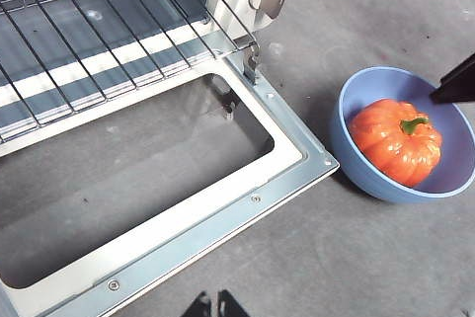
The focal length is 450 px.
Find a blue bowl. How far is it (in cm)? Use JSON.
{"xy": [377, 83], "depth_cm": 43.1}
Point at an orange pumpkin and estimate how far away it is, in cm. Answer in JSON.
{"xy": [397, 137], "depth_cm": 37.9}
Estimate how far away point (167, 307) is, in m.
0.32
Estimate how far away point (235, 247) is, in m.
0.36
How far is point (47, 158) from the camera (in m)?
0.35
